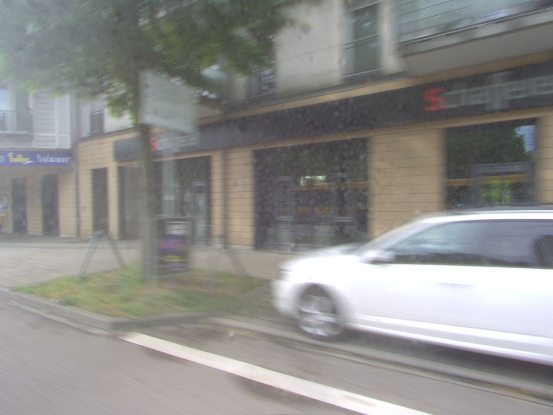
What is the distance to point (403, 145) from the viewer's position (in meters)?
8.02

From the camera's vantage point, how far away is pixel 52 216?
17955 millimetres

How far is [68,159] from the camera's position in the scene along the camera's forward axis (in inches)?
615

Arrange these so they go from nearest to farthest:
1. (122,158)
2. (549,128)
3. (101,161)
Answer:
(549,128) → (122,158) → (101,161)

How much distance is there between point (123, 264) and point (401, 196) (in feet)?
21.5

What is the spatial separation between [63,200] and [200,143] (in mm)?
9441

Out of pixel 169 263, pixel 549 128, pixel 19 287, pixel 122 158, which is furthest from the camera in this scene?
pixel 122 158

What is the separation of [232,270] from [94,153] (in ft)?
36.7

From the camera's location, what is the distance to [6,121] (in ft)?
47.7

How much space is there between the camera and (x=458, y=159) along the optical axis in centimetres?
1548

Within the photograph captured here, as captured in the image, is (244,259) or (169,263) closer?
(169,263)

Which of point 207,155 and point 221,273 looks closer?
point 221,273

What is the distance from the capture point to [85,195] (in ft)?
50.6

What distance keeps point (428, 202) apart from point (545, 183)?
2168 millimetres

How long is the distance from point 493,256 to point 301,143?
22.4ft

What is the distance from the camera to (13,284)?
258 inches

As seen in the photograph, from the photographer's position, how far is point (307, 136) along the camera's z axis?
9.21 metres

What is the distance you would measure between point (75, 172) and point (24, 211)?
6875 millimetres

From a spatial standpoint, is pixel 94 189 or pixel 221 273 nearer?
pixel 221 273

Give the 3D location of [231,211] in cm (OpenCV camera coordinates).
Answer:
(-145, 12, 1084)

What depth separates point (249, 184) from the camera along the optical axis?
10.4 metres

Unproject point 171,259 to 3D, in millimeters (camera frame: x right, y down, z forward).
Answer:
(-1633, 775, 5315)

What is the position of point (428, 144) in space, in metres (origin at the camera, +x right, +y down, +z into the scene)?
(3.46, -1.38, 7.71)
